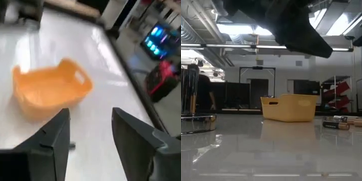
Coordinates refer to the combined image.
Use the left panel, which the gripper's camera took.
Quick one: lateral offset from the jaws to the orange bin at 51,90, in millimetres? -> 61 left
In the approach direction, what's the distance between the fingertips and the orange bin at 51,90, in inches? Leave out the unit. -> 9.8
